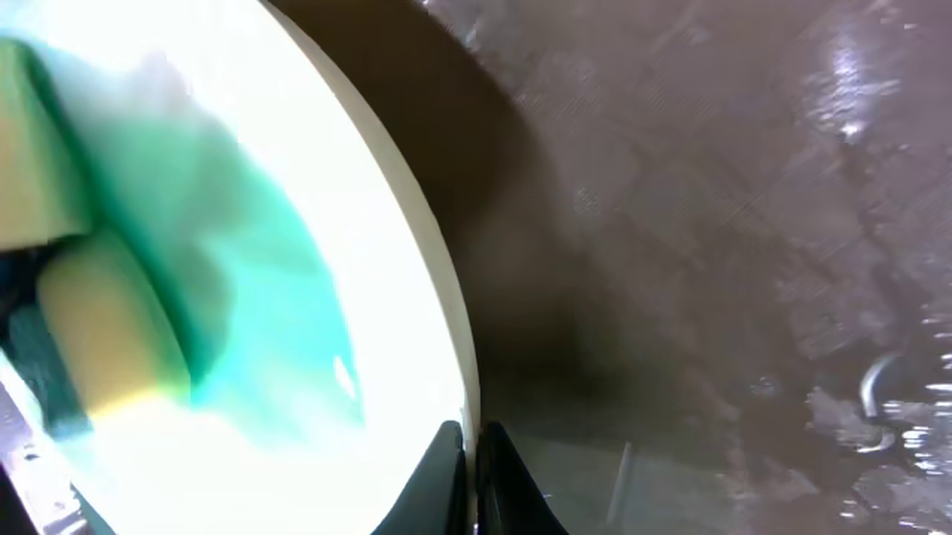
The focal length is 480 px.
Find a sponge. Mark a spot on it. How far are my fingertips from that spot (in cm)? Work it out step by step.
Where the fingertips would meet: at (470, 442), depth ~ 9.5 cm
Sponge: at (107, 320), depth ~ 13.0 cm
Forward = object depth - fingertip depth = 13.0 - 9.5 = 3.5 cm
Right of the fingertips ~ -9.9 cm
Down from the fingertips ~ -2.0 cm
Total distance = sqrt(forward**2 + right**2 + down**2) = sqrt(3.5**2 + (-9.9)**2 + (-2.0)**2) = 10.7 cm
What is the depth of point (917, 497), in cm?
7.3
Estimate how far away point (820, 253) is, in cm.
6.9
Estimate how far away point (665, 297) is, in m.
0.080
